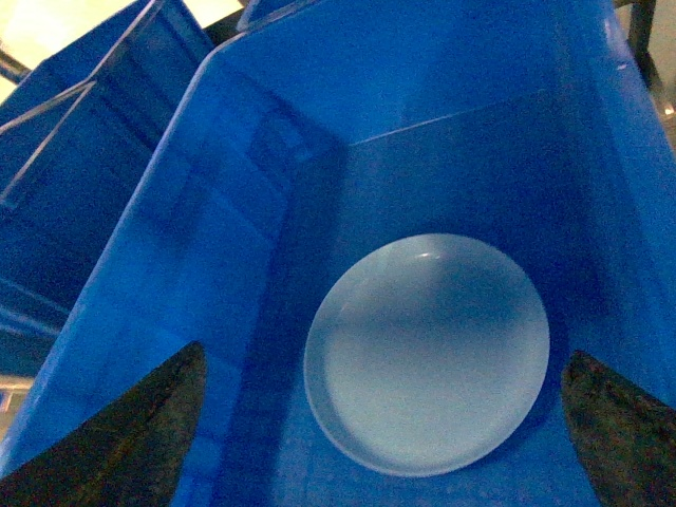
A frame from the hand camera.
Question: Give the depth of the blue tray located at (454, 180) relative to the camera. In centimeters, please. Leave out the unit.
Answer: 41.1

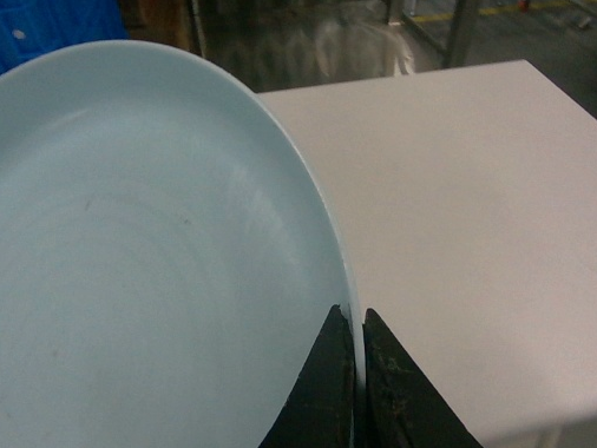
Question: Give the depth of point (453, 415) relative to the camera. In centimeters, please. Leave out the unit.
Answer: 7.1

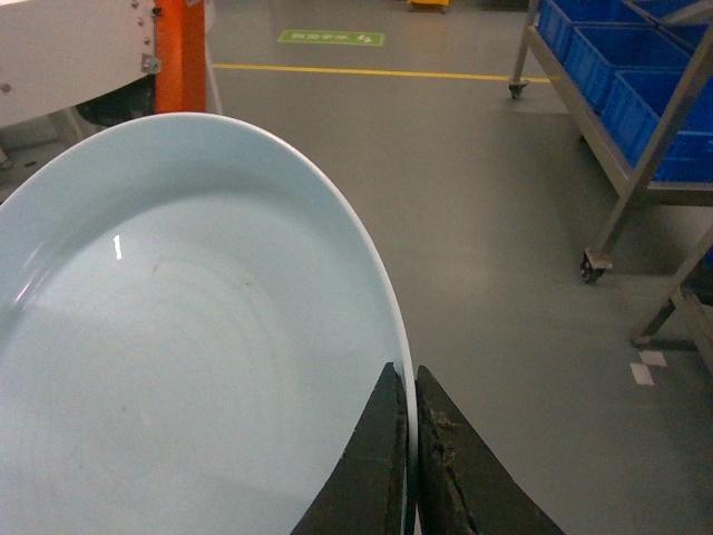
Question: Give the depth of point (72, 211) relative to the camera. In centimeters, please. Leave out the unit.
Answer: 14.6

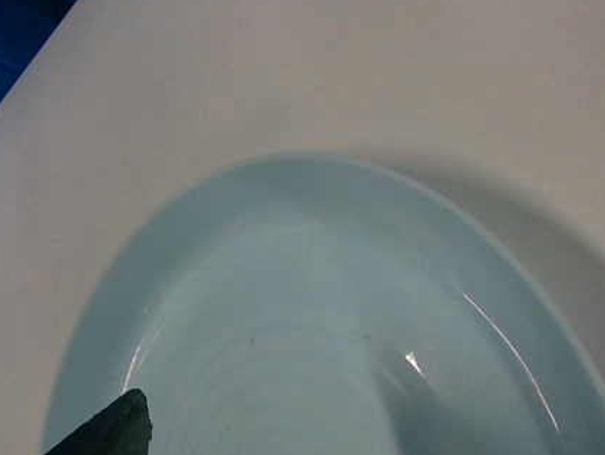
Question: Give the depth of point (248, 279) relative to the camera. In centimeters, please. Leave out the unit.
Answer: 16.4

